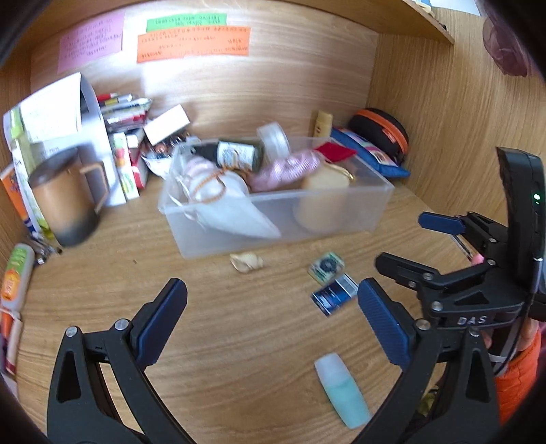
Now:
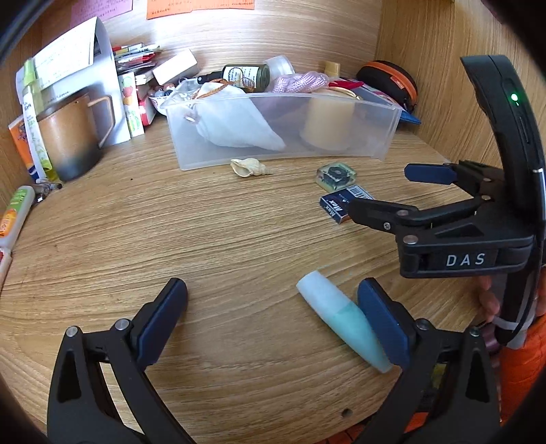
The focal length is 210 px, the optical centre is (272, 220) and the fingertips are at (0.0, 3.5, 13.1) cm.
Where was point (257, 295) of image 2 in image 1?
[264, 383]
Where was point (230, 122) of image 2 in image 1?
[229, 220]
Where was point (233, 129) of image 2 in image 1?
[231, 225]
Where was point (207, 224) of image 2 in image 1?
[216, 323]
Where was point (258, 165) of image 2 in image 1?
[256, 260]
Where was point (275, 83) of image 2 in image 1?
[271, 170]
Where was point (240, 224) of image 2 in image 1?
[244, 323]
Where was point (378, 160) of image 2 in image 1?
[368, 233]
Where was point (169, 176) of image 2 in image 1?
[172, 264]
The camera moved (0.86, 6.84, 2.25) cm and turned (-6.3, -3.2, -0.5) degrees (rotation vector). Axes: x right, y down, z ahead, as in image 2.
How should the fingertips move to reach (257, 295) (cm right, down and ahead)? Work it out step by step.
Match in image 1: (264, 383)
Lens distortion: too large to triangulate
Depth ≈ 11.7 cm
Right of the camera ≈ -0.9 cm
Down from the camera ≈ 4.4 cm
Offset = (right, down, depth) − fingertips = (-0.9, 4.4, 11.7) − (0.0, 3.5, 13.1) = (-0.9, 0.9, -1.4) cm
Between the fingers? yes
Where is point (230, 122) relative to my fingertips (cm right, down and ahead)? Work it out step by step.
Match in image 1: (229, 220)
Lens distortion: too large to triangulate
Depth ≈ 17.5 cm
Right of the camera ≈ -3.9 cm
Down from the camera ≈ -9.0 cm
Offset = (right, down, depth) − fingertips = (-3.9, -9.0, 17.5) − (0.0, 3.5, 13.1) = (-3.9, -12.5, 4.4) cm
Between the fingers? no
